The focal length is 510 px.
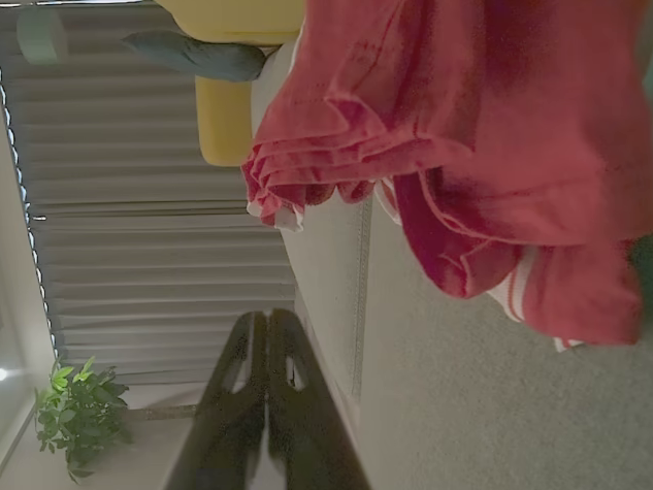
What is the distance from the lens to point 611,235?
0.132 meters

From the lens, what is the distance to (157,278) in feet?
12.958

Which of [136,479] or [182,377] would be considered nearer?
[136,479]

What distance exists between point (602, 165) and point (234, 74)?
191.8cm

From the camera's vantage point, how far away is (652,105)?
136 mm

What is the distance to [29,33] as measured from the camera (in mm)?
2858

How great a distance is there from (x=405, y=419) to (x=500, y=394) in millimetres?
128

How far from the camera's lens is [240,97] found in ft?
9.109

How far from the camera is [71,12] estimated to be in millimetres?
3291

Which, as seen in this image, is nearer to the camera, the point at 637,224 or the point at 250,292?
the point at 637,224

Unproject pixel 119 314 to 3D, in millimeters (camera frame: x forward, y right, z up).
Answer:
(4003, -1705, -566)

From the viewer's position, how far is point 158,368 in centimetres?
422.1

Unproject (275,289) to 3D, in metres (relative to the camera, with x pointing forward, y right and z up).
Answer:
(4.132, -0.414, -0.364)

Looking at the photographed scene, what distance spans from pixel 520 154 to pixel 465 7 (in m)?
0.043

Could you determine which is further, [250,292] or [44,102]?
[250,292]

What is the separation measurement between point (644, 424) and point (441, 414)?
136 mm

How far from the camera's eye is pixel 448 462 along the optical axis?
0.271 m

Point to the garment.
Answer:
(490,80)
